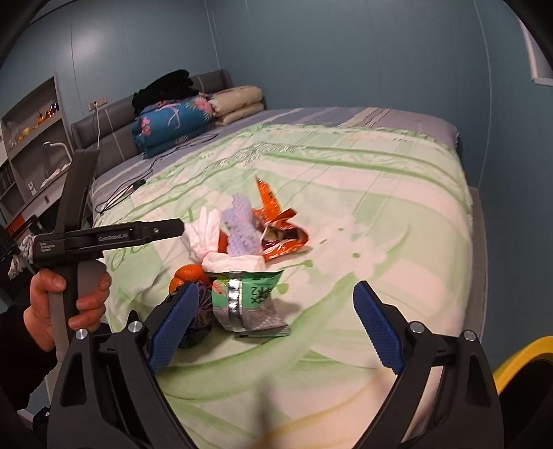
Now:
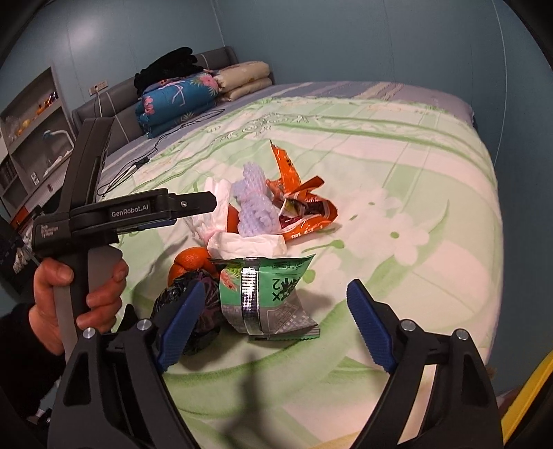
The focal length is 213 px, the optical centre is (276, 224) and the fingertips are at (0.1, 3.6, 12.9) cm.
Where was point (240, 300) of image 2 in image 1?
[227, 303]
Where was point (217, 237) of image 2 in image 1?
[210, 256]
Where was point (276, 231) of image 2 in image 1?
[257, 253]
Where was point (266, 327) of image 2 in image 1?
[247, 324]
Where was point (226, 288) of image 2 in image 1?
[217, 294]
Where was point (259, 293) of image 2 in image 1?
[242, 298]
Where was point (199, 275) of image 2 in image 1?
[195, 284]
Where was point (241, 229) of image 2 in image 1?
[230, 250]
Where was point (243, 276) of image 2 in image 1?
[230, 285]
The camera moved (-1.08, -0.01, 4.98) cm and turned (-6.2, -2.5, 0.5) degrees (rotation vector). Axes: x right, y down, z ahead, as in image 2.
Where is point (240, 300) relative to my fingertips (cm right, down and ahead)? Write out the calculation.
Same point in image 1: (227, 303)
Lens distortion: too large to triangulate
Estimated depth ≈ 13.4 cm
Right of the camera ≈ -2.4 cm
Down from the camera ≈ 5.1 cm
Offset = (right, down, depth) − fingertips = (-2.4, 5.1, 13.4) − (0.1, 3.6, 12.9) = (-2.5, 1.5, 0.5) cm
Between the fingers? maybe
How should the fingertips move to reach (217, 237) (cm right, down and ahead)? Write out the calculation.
Same point in image 1: (210, 256)
Lens distortion: small
Corrected for the turn = (210, 256) rotated by (6.2, 2.5, -0.5) degrees = (221, 233)
Parallax in x = 221 − 217 = 4 px, too small to triangulate
Estimated depth ≈ 19.1 cm
Right of the camera ≈ -5.5 cm
Down from the camera ≈ 1.2 cm
Offset = (right, down, depth) − fingertips = (-5.5, 1.2, 19.1) − (0.1, 3.6, 12.9) = (-5.6, -2.4, 6.2) cm
Between the fingers? no
